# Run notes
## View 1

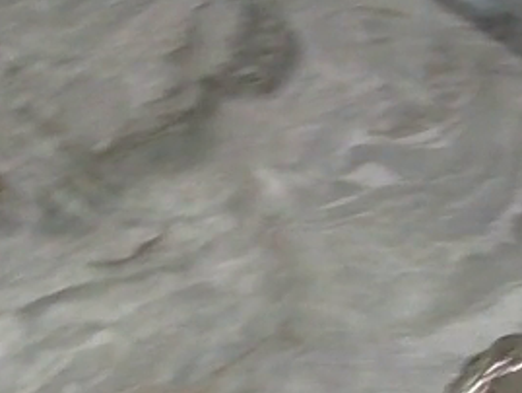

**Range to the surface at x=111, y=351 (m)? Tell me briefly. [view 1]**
0.337 m from the camera.

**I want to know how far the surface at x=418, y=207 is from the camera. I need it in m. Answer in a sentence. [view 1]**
The depth is 0.457 m.

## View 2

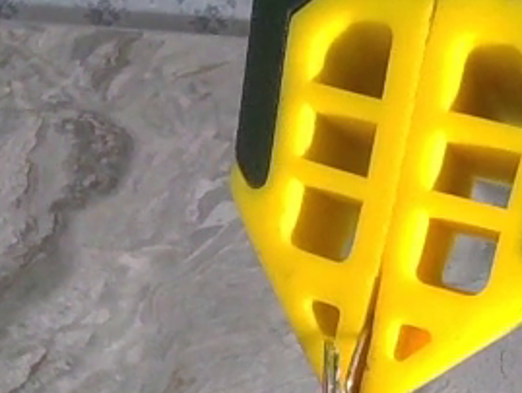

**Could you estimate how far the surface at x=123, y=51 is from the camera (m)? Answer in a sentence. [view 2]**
It's 0.682 m away.

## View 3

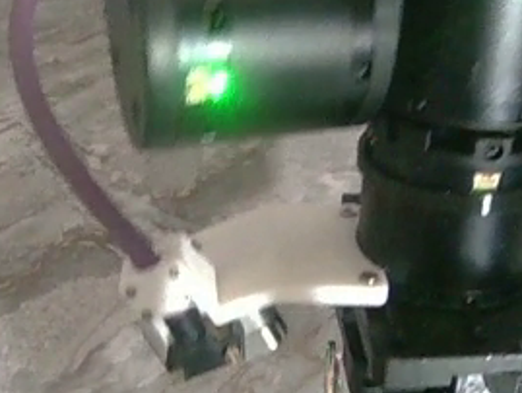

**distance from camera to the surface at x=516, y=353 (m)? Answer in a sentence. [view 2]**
I'd estimate 0.409 m.

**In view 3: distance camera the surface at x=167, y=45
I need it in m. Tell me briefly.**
Looks like 0.159 m.

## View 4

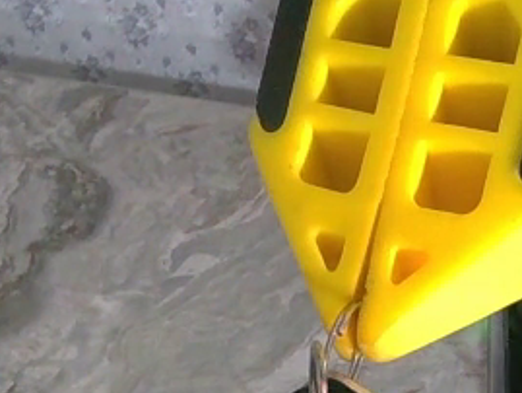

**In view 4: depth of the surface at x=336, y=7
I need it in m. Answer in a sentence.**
That's 0.124 m.

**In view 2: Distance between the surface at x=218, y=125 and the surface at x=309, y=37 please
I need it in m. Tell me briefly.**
Straight line: 0.486 m.

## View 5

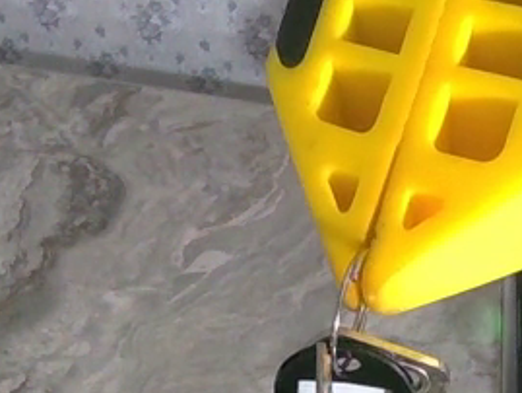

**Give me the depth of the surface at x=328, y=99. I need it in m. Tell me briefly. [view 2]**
About 0.105 m.

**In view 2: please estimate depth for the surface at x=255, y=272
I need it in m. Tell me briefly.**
0.468 m from the camera.

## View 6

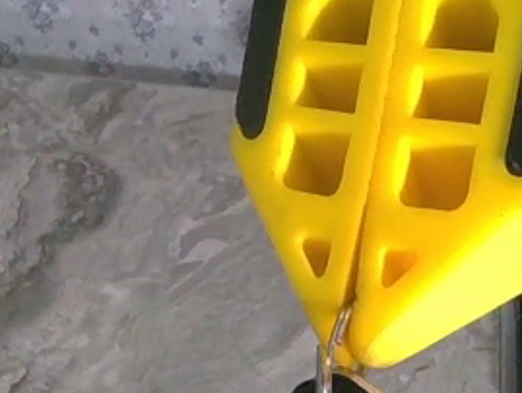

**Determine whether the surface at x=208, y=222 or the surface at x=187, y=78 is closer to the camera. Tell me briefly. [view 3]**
The surface at x=187, y=78, it seems.

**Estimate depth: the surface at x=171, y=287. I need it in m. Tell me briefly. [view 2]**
0.464 m from the camera.

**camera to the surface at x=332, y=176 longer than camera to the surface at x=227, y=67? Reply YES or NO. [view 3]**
YES

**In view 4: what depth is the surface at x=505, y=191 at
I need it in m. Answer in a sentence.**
The depth is 0.109 m.

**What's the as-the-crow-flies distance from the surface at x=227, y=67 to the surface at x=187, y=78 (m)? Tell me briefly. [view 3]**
About 0.009 m, straight-line.

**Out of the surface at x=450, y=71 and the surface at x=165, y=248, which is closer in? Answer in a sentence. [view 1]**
That would be the surface at x=165, y=248.

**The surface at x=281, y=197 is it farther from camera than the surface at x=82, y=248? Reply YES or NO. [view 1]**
YES

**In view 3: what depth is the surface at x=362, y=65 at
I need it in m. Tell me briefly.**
Somewhere near 0.176 m.

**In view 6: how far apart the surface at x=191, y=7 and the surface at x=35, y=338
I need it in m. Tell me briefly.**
About 0.420 m, straight-line.

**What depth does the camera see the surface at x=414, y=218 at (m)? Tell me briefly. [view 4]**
About 0.113 m.

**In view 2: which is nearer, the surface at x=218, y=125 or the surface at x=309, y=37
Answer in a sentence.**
The surface at x=309, y=37 is the nearer one.

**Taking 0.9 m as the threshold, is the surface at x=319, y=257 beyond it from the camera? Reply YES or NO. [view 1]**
NO

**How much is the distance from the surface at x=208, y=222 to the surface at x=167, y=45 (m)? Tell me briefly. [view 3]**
Close to 0.303 m.

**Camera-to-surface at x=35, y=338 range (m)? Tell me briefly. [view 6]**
Looks like 0.474 m.

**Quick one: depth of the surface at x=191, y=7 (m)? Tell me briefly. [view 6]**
0.781 m or so.

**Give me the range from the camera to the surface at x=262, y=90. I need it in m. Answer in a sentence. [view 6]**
It's roughly 0.122 m from the lens.

